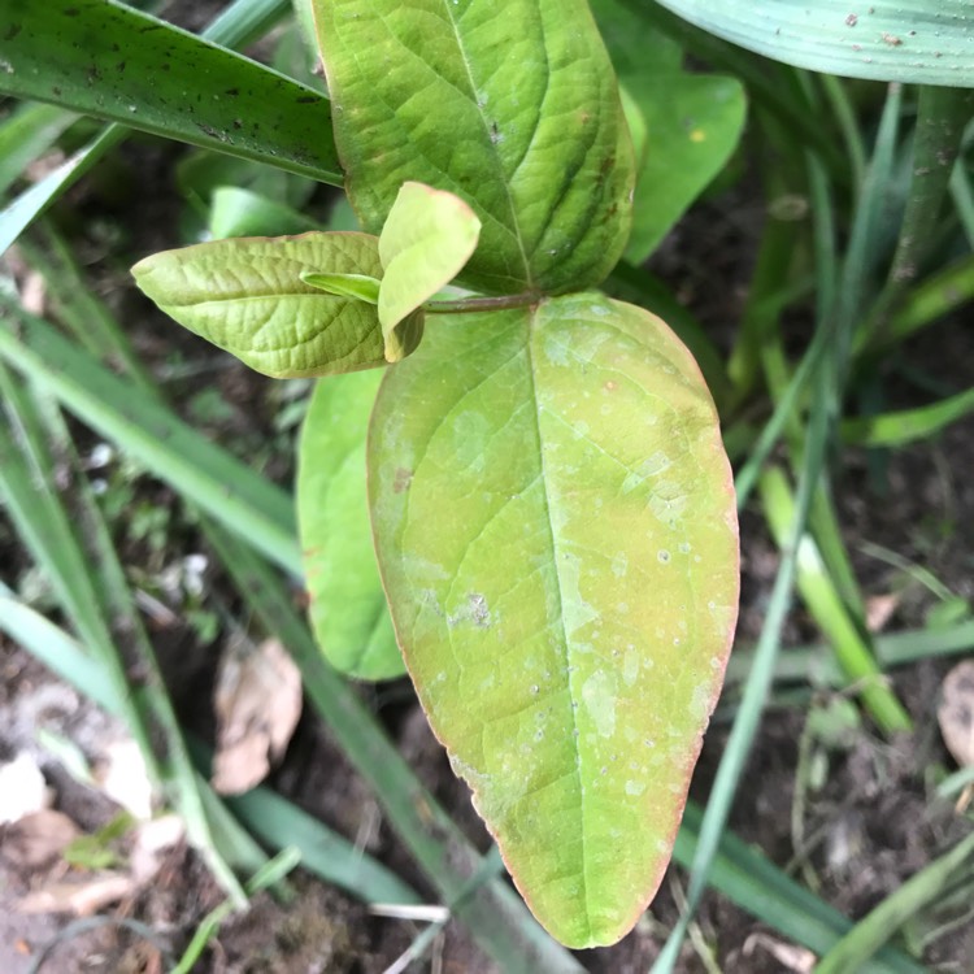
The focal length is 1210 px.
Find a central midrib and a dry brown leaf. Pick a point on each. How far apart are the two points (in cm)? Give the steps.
Central midrib: at (561, 605), depth ≈ 14.8 cm
Dry brown leaf: at (253, 713), depth ≈ 24.6 cm
Gap in the image plane ≈ 6.5 cm
Depth gap = 24.6 − 14.8 = 9.8 cm
Total distance = √(gap in the image plane² + depth gap²) = √(6.5² + 9.8²) = 11.8 cm
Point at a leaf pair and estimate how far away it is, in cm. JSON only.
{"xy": [317, 287], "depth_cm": 13.5}
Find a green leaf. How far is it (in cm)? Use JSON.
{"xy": [561, 583], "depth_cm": 14.8}
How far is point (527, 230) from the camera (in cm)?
15.6
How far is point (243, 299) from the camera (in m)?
0.132
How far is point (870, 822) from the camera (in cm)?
22.8
